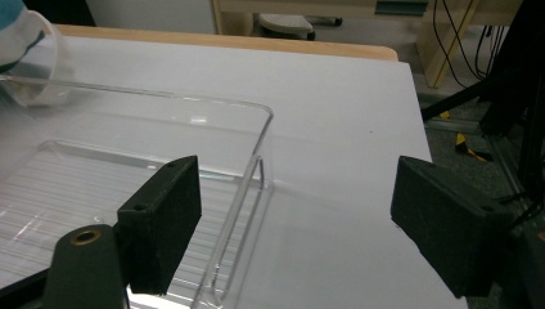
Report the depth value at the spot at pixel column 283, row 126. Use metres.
I'd say 0.305 metres.
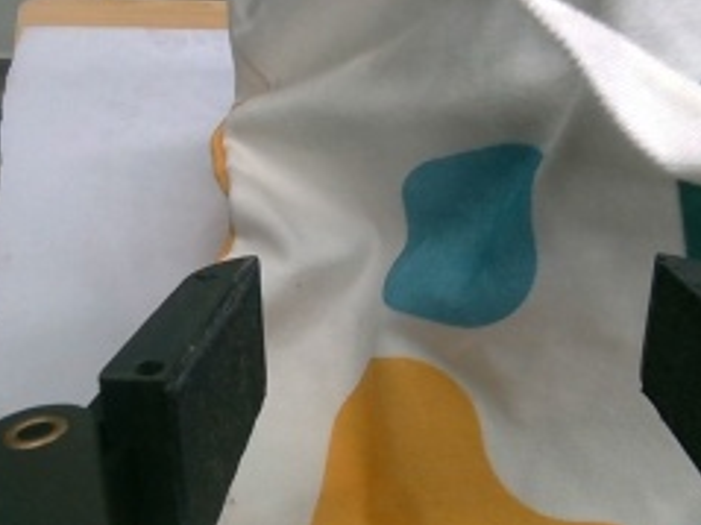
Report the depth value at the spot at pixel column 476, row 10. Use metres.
I'd say 0.184 metres.
